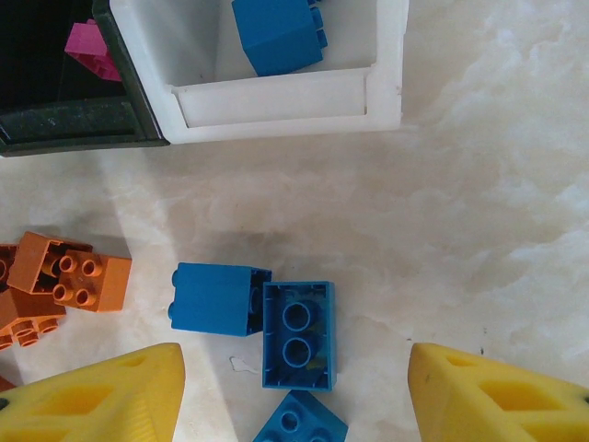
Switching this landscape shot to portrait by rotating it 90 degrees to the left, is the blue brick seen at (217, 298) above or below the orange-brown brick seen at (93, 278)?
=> above
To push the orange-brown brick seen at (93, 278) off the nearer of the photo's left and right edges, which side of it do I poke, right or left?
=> right
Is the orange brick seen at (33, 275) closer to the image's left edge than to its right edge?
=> yes
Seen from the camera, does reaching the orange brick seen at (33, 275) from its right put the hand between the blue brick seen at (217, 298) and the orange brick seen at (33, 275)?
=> yes
